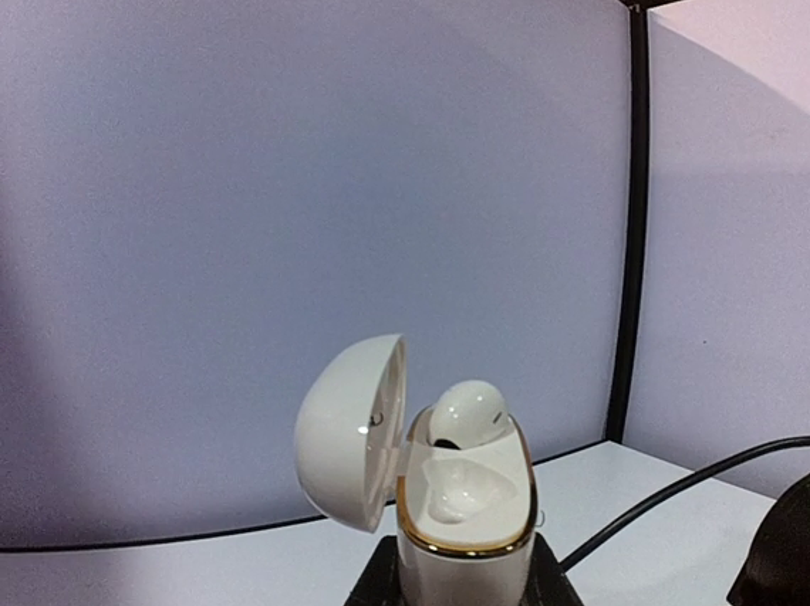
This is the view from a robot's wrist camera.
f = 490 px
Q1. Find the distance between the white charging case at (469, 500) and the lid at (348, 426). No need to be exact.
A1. 0.02 meters

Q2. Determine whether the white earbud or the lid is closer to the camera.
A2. the lid

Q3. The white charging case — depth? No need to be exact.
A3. 0.07 meters

